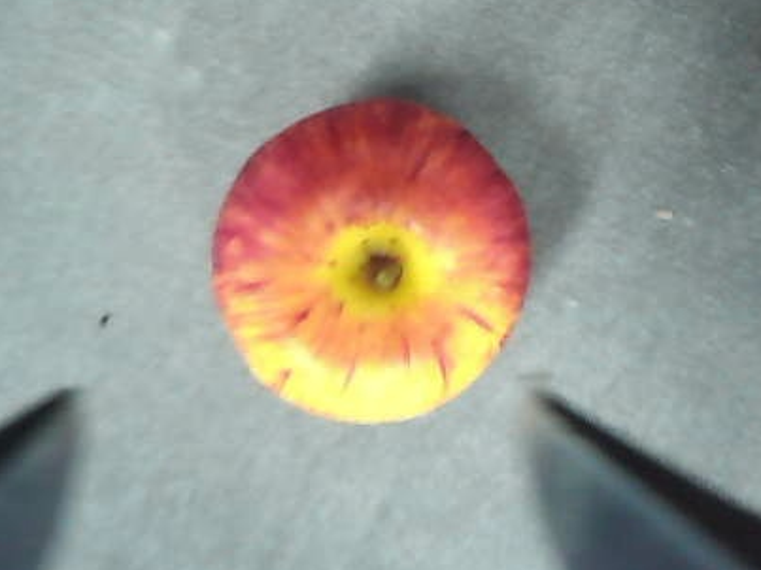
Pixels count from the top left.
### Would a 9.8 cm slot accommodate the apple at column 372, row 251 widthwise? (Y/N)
Y

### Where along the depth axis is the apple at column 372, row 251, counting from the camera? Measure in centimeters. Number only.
17.7

